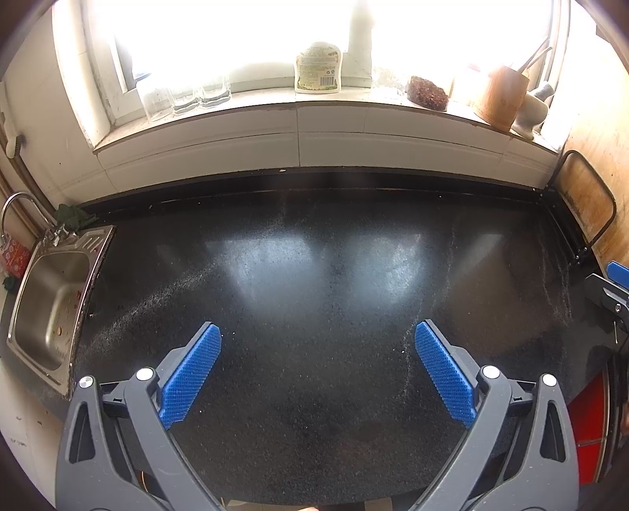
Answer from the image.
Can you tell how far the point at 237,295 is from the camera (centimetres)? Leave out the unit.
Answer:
33
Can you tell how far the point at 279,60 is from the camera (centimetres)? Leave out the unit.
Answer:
32
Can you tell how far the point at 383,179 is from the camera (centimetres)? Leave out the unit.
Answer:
44
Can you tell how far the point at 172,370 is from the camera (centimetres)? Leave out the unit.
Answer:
7
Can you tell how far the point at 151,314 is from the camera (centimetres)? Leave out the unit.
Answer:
30
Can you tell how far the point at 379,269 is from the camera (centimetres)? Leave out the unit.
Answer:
35
